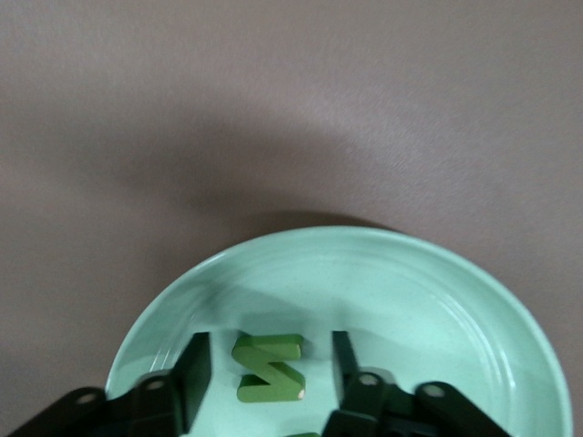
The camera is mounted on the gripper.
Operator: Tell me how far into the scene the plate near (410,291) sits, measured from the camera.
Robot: roughly 6.1 inches
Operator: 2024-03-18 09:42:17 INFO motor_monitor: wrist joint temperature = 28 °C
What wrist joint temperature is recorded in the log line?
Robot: The recorded wrist joint temperature is 28 °C.
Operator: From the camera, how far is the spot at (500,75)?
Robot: roughly 5.7 inches
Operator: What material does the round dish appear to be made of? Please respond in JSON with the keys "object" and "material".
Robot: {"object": "round dish", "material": "plastic"}
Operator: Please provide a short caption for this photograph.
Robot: Gripper over a green letter on a plate
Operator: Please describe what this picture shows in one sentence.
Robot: The picture shows the two black fingers of a gripper on either side of a green letter-shaped piece that rests on a pale green plate, which sits on a plain brownish-grey surface.
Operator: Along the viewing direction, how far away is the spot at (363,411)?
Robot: roughly 3.7 inches
